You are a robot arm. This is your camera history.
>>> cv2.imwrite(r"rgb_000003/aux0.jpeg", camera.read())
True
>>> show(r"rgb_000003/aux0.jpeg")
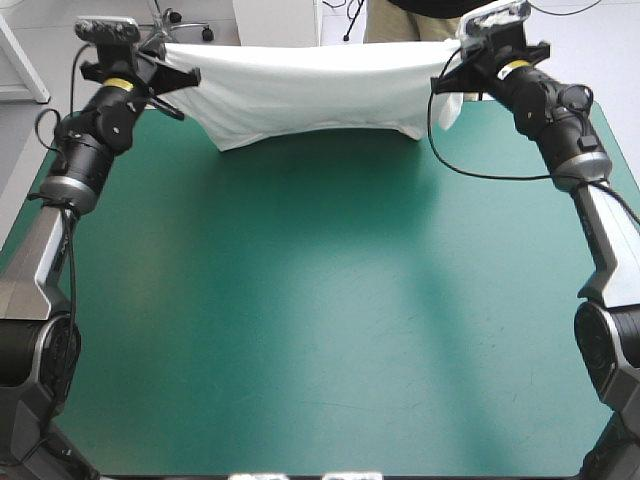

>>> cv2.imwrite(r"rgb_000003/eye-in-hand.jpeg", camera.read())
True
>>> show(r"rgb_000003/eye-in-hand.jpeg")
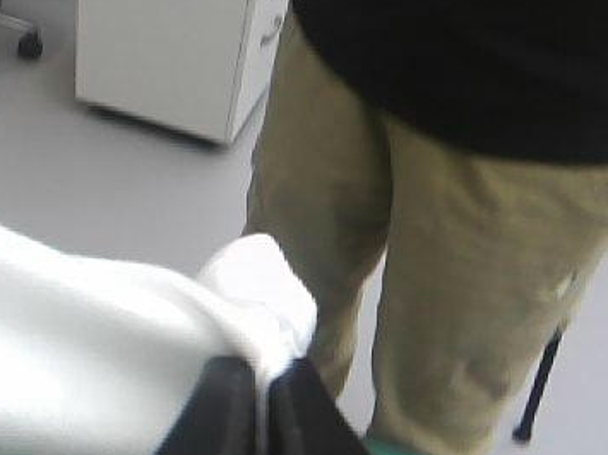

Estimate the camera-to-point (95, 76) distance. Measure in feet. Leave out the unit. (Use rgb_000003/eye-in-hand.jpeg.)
6.1

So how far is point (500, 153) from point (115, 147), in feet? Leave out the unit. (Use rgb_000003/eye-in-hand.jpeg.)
4.5

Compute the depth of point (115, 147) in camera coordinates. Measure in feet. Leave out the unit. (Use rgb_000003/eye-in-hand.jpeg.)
6.1

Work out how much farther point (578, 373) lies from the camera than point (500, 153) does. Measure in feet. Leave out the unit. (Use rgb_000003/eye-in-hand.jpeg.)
3.3

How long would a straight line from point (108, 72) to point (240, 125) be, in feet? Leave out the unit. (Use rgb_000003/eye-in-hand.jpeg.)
1.1

